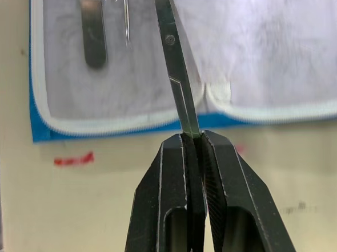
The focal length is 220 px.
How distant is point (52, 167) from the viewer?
120 millimetres

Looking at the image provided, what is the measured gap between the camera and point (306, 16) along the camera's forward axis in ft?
0.417

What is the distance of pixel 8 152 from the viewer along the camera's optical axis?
0.117 metres

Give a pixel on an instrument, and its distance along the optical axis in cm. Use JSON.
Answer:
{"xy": [176, 75], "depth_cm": 11.9}

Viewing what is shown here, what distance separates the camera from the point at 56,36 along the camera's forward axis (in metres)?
0.119

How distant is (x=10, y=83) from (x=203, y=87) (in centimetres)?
10.3

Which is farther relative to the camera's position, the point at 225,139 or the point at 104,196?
the point at 104,196

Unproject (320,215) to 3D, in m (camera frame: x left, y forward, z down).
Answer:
(-0.096, 0.138, 0.057)

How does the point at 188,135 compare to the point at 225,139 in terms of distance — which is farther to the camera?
the point at 188,135

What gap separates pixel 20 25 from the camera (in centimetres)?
12.0

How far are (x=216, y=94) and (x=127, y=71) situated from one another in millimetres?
50

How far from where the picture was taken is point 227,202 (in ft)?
0.188

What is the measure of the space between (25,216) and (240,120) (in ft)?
0.423

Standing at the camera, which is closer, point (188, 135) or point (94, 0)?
point (188, 135)

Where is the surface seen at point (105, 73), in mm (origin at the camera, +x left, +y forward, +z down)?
(34, 120, -28)

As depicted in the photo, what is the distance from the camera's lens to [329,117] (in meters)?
0.132

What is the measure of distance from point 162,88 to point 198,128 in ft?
0.103

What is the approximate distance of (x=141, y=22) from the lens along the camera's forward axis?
123 millimetres
